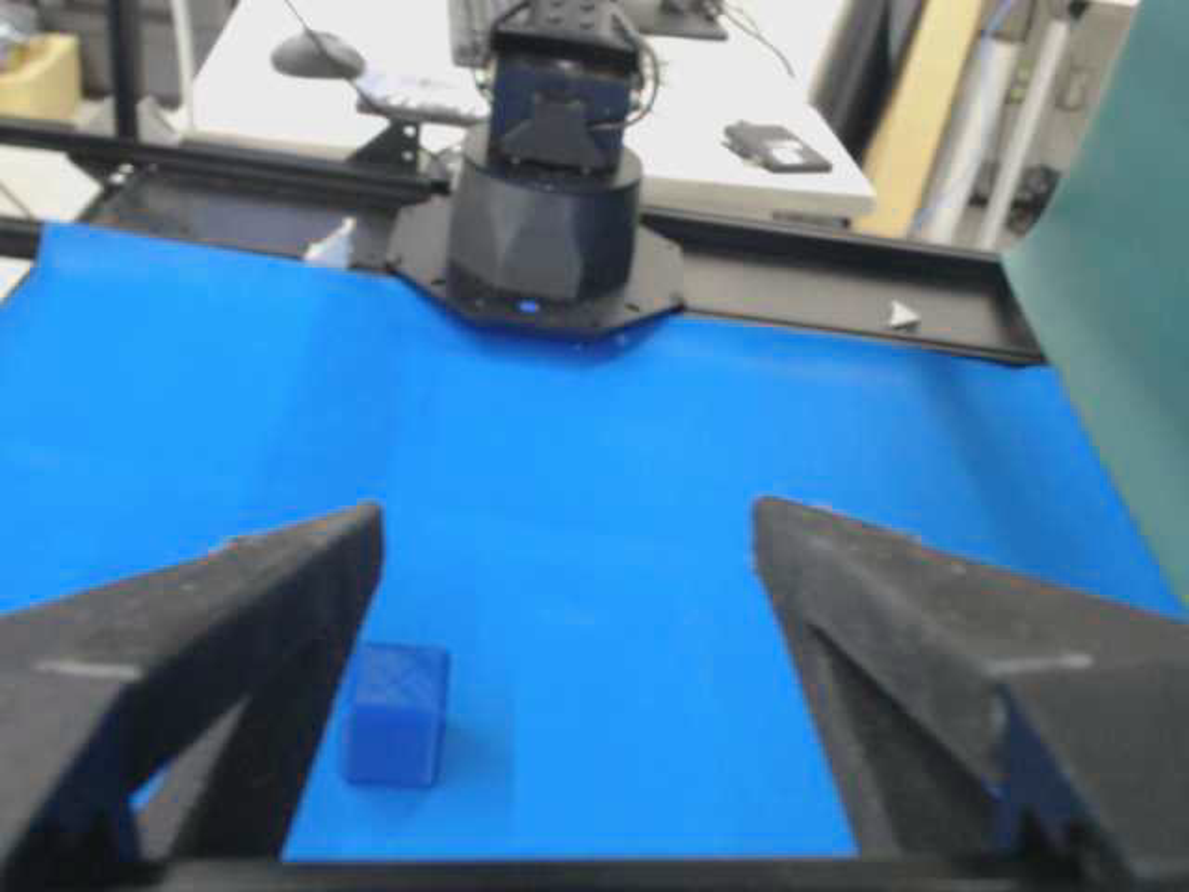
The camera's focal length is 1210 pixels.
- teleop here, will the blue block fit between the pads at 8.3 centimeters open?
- Yes
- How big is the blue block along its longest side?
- ~5.5 centimeters
